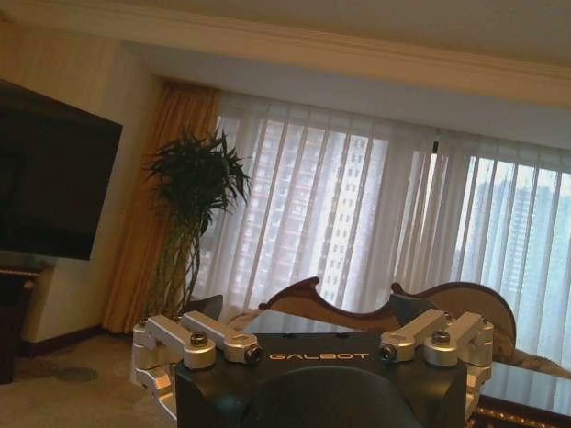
proximity winner pixel 477,49 vs pixel 486,253: Pixel 477,49
proximity winner pixel 183,283 vs pixel 247,107: Pixel 183,283
pixel 488,230 depth: 10 ft
